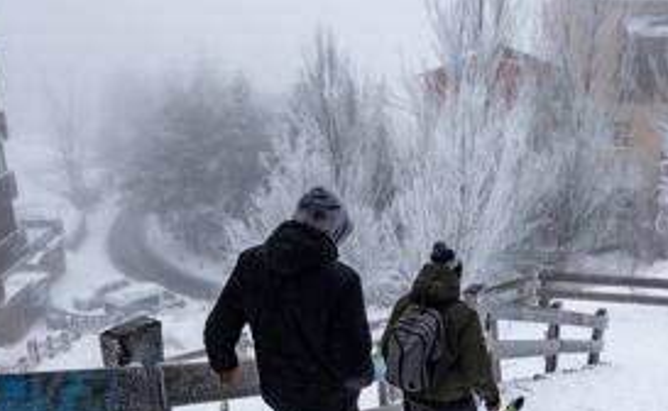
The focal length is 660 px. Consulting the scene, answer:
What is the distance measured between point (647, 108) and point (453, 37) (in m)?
14.4

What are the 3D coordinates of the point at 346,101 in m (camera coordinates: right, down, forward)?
(0.44, -3.19, 20.40)

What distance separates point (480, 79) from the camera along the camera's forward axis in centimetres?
1525

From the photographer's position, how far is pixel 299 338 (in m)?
3.14

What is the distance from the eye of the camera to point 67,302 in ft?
112

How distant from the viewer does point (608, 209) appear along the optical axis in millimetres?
19804

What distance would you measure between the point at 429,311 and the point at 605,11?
17.1m

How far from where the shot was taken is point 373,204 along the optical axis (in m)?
20.1

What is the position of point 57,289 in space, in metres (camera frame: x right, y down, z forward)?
(-14.52, 4.49, 36.22)

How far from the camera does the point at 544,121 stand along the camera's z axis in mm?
19034

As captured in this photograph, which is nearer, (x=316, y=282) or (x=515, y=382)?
(x=316, y=282)

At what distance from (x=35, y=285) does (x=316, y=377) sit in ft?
110

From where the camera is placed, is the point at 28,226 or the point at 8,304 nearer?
the point at 8,304

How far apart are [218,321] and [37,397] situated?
957 millimetres

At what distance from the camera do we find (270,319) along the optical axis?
3.16 m

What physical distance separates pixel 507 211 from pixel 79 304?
980 inches

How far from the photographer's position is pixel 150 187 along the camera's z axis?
1750 inches

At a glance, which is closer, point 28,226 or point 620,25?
point 620,25

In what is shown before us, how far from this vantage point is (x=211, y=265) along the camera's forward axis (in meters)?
40.4

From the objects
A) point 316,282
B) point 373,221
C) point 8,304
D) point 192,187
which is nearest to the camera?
point 316,282

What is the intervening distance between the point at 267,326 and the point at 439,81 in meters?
15.0

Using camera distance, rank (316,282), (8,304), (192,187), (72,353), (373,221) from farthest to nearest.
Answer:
(192,187) → (8,304) → (72,353) → (373,221) → (316,282)

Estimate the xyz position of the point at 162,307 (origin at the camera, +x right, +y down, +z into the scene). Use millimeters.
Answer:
(-7917, 4775, 31682)
